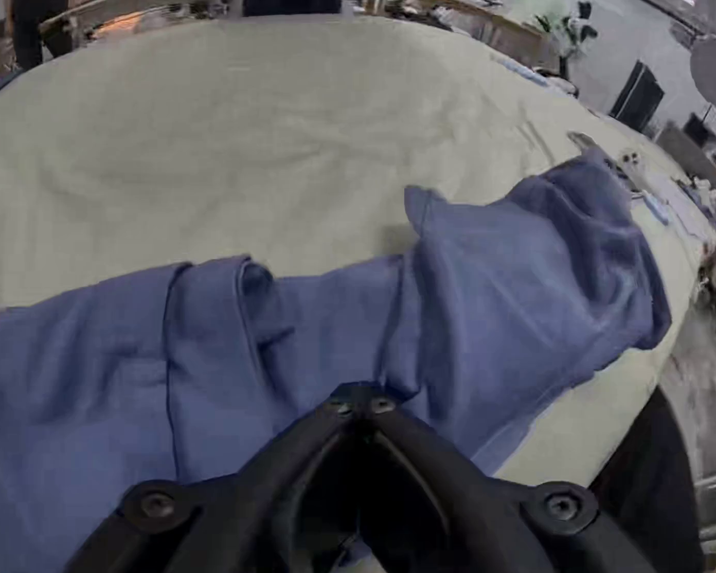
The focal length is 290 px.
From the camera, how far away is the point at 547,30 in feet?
7.420

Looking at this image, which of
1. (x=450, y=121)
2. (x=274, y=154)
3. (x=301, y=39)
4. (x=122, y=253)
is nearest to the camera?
(x=122, y=253)

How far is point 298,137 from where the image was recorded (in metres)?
0.226

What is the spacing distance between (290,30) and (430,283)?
655mm

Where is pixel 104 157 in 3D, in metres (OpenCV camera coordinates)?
(-0.219, -0.104, 0.171)

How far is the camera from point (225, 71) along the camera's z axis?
0.933 feet

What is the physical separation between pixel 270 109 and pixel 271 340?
0.231 meters

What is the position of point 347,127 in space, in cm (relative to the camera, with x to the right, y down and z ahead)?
(-0.9, -14.8, 24.7)

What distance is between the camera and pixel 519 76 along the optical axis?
0.575 meters

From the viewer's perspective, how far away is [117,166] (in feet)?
0.556

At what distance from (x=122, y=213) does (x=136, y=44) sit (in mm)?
632

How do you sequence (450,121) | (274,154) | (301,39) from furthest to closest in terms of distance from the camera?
1. (301,39)
2. (450,121)
3. (274,154)

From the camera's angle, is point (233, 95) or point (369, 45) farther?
point (369, 45)

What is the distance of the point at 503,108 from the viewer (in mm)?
371

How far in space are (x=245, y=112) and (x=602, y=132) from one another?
2.688 ft

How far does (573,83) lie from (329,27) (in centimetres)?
441.4

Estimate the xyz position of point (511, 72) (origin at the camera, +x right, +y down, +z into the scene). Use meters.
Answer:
(0.426, -0.573, 0.583)

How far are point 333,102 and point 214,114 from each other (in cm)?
12.6

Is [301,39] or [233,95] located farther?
[301,39]

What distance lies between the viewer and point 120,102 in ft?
0.714

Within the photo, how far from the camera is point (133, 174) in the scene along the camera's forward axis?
169 mm

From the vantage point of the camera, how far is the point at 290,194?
191 millimetres
